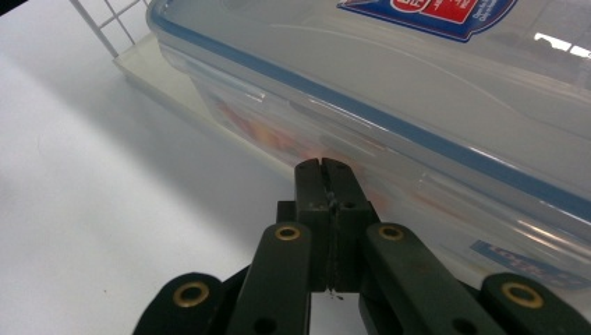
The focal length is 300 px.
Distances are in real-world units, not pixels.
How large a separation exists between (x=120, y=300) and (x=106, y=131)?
11.3 cm

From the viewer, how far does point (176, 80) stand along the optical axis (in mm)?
210

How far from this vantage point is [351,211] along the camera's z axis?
0.08 metres

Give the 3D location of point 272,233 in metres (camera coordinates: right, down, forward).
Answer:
(-0.005, 0.016, 0.072)

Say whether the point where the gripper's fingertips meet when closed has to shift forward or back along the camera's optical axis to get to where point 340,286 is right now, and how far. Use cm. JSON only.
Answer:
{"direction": "back", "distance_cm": 3.2}

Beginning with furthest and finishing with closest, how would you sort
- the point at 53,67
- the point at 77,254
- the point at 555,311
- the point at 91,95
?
the point at 53,67, the point at 91,95, the point at 77,254, the point at 555,311

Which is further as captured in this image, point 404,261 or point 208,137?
point 208,137

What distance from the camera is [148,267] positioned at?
0.15 metres

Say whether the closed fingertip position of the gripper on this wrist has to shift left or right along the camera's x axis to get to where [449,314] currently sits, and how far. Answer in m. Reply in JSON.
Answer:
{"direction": "right", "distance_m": 0.017}

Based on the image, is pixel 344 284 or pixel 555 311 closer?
pixel 555 311

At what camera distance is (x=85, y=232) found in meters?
0.17

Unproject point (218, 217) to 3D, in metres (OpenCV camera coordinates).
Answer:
(-0.041, 0.027, 0.163)

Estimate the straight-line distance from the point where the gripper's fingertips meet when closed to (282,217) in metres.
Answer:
0.03

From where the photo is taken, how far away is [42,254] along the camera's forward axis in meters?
0.16

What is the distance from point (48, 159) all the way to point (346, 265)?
211mm

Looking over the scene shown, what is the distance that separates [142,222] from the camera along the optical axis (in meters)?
0.17

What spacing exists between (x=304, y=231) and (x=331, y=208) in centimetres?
1.3

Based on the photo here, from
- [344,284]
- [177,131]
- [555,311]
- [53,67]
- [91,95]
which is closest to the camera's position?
[555,311]

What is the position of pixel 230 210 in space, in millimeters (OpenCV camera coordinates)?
(-35, 23, 164)

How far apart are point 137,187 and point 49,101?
0.389 feet

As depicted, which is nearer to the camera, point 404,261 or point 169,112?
point 404,261

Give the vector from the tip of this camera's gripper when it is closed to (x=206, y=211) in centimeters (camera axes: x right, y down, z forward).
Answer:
(-5.7, 1.8, 5.3)

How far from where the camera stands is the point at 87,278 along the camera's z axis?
0.504ft

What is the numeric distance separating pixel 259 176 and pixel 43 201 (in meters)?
0.13

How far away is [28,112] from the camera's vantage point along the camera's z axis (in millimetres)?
221

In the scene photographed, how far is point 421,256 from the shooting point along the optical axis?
0.210 ft

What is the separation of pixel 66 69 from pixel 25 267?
0.528 feet
